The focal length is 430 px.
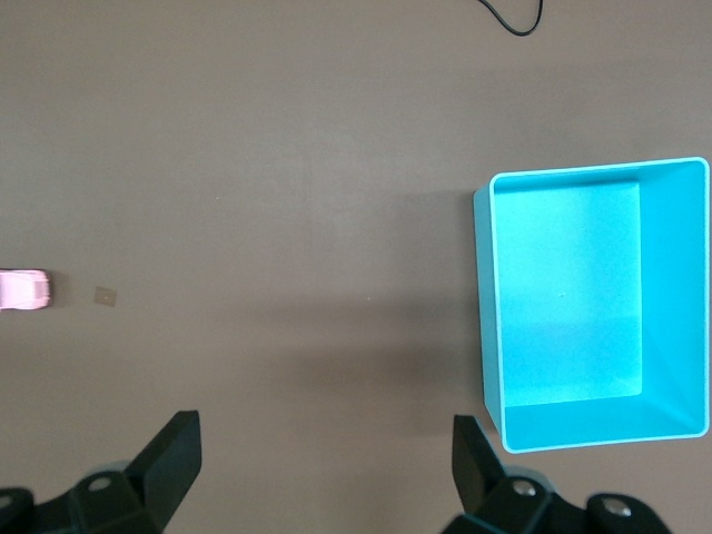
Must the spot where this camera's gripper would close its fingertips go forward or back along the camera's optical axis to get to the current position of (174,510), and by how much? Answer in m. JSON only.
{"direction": "back", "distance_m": 0.035}

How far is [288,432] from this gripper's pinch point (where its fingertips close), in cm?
46.9

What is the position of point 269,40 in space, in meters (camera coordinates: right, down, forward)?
(-0.113, -0.290, 0.544)

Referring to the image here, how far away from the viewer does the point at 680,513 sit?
2.004 ft

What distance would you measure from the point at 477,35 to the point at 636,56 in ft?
0.68

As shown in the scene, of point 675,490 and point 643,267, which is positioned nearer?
point 643,267

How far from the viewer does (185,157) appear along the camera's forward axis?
0.56 meters

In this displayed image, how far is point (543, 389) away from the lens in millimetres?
589

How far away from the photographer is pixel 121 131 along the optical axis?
0.55 meters

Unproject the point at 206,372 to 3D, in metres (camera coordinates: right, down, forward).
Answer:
(-0.208, 0.141, 0.585)

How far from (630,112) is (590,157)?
76mm

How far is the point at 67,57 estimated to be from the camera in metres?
0.54

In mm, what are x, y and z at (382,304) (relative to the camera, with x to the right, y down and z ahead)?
(31, 48, 578)

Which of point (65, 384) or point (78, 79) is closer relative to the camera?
point (78, 79)

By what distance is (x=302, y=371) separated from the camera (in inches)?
23.05

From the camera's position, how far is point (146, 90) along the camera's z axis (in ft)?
1.80

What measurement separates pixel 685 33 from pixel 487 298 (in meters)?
0.43

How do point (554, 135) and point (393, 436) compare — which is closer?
point (554, 135)

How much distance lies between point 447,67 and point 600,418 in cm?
48.8

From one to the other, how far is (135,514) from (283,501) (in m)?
0.58

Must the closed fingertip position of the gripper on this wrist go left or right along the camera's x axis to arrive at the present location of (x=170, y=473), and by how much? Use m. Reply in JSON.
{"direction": "left", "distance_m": 0.045}

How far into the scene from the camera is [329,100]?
552 mm

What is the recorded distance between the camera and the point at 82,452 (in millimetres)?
595

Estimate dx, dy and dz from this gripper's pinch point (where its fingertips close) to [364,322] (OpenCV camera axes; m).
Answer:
(0.018, 0.012, 0.416)

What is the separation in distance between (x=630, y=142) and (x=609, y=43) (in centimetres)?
12.9
